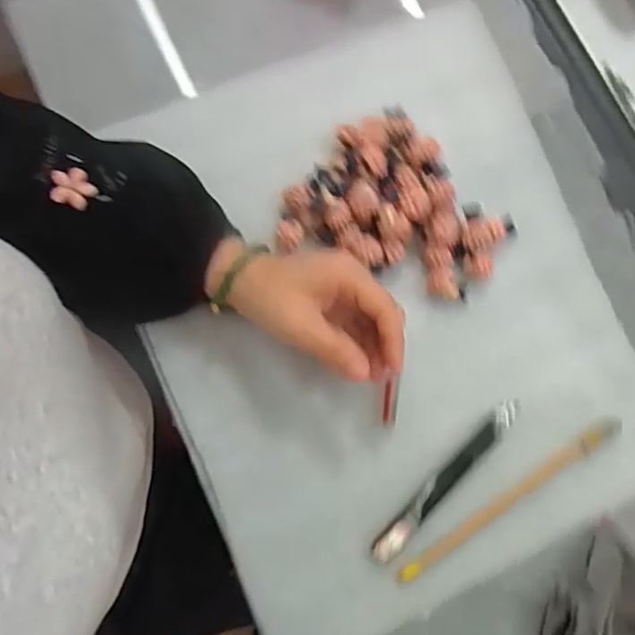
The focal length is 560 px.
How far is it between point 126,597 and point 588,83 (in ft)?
1.958

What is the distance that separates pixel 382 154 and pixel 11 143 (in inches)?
9.42

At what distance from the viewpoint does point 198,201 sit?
0.371m

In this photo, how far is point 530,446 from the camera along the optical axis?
15.30 inches

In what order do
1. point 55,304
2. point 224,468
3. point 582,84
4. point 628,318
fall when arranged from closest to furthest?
point 55,304 < point 224,468 < point 628,318 < point 582,84

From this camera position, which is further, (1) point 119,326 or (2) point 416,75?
(2) point 416,75

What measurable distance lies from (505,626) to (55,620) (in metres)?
0.275

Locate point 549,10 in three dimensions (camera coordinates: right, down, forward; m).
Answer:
(0.200, -0.265, 0.479)

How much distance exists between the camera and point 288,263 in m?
0.351

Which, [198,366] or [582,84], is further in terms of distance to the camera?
[582,84]

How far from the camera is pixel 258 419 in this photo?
0.389 metres

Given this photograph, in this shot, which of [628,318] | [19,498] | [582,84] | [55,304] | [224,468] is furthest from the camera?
[582,84]

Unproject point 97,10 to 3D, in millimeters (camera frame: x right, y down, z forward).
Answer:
(-183, -255, 467)

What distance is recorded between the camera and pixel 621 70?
461 mm

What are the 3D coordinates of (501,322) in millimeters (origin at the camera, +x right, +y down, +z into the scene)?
(135, 4, 410)

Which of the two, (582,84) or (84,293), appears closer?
(84,293)

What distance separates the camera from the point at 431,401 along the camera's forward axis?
15.41 inches

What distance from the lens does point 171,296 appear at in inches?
15.22

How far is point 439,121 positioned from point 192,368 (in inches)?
11.20

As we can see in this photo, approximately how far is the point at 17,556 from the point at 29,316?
0.121 metres

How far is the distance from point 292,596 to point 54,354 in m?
0.210

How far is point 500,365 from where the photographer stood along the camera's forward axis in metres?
0.399

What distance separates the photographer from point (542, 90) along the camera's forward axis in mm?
471
